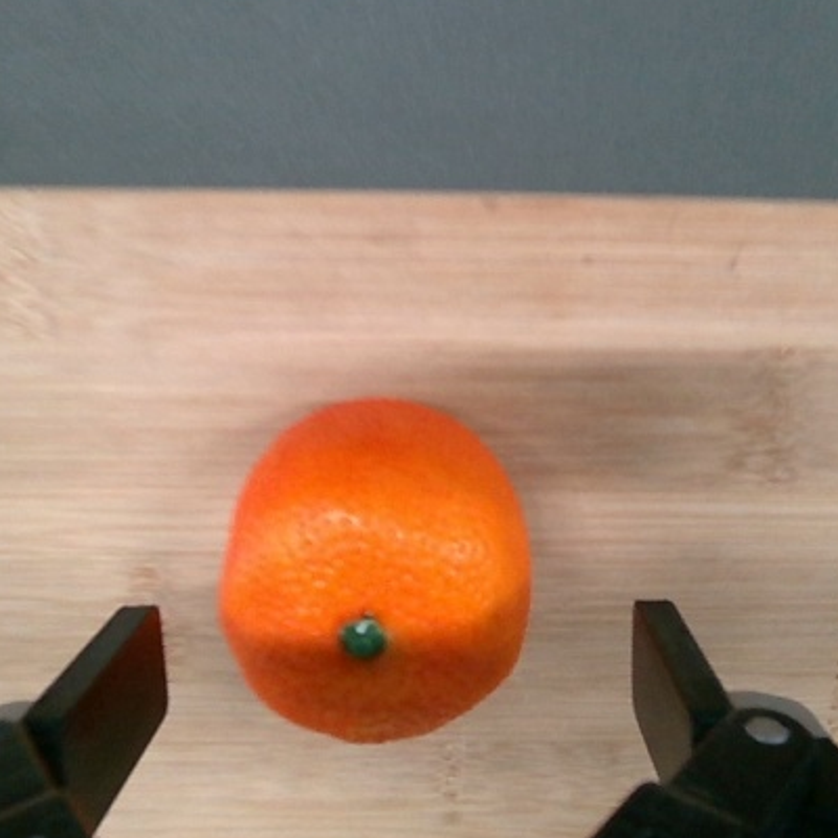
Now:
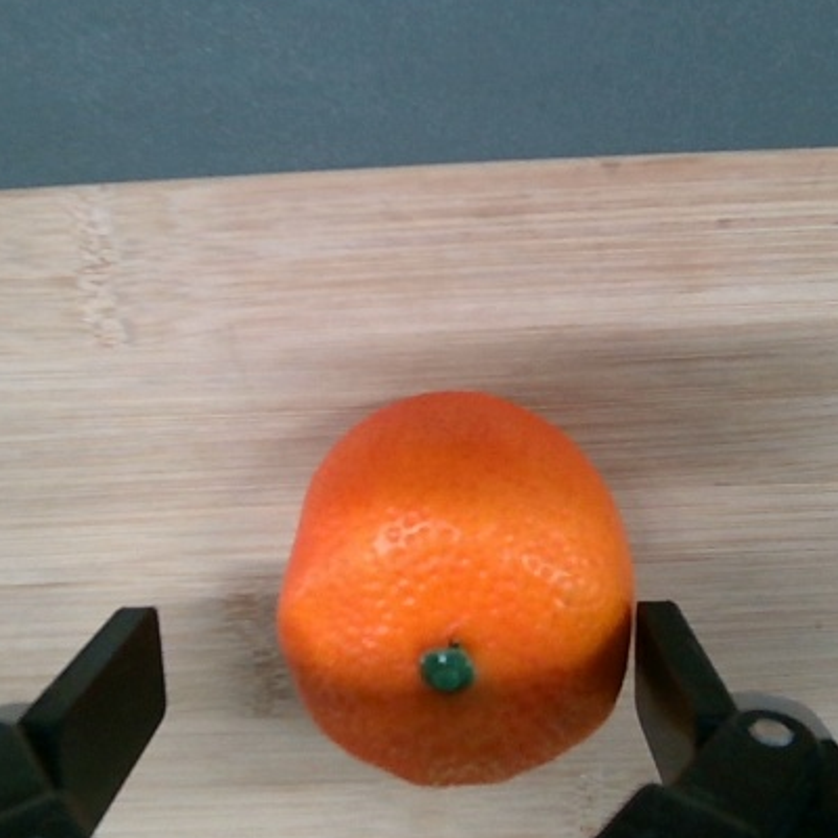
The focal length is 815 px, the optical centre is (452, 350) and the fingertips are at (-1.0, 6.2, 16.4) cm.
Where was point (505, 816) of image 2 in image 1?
[376, 780]
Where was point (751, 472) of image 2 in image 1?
[605, 481]
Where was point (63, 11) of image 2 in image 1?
[6, 27]
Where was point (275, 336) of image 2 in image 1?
[185, 336]
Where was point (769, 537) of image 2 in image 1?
[620, 539]
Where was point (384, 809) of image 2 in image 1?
[267, 771]
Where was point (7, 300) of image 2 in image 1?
out of view
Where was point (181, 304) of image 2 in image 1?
[99, 302]
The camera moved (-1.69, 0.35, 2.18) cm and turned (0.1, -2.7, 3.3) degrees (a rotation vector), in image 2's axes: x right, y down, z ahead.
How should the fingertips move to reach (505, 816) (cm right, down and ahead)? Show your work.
In image 1: (376, 780)
Lens distortion: small
Without the rotation = (376, 780) rotated by (-0.1, 2.7, -3.3) degrees = (439, 783)
Shift in x = 439 − 505 = -66 px
Pixels from centre = 439 − 452 = -13 px
Depth = (focal length × move right − pixels from centre × move ahead) / shift = (815 × (-1.69) − (-13) × 2.18) / (-66) = (-1377.35 − (-28.34)) / (-66) = -1349.01 / (-66) = 20.4 cm
Right of the camera = (x − centre x) × depth / focal length = (505 − 452) × 20.4 / 815 = 1.3 cm
Down from the camera = (y − centre y) × depth / focal length = (816 − 350) × 20.4 / 815 = 11.7 cm
Offset = (right, down, depth) − fingertips = (1.3, 11.7, 20.4) − (-1.0, 6.2, 16.4) = (2.3, 5.5, 4.0) cm
Is that point where the fingertips would close? no
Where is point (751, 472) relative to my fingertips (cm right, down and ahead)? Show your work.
In image 1: (605, 481)
Lens distortion: small
Without the rotation = (605, 481) rotated by (-0.1, 2.7, -3.3) degrees = (653, 474)
Shift in x = 653 − 751 = -98 px
Pixels from centre = 653 − 452 = 201 px
Depth = (focal length × move right − pixels from centre × move ahead) / shift = (815 × (-1.69) − 201 × 2.18) / (-98) = (-1377.35 − 438.18) / (-98) = -1815.53 / (-98) = 18.5 cm
Right of the camera = (x − centre x) × depth / focal length = (751 − 452) × 18.5 / 815 = 6.8 cm
Down from the camera = (y − centre y) × depth / focal length = (472 − 350) × 18.5 / 815 = 2.8 cm
Offset = (right, down, depth) − fingertips = (6.8, 2.8, 18.5) − (-1.0, 6.2, 16.4) = (7.8, -3.4, 2.1) cm
Is that point where the fingertips would close? no
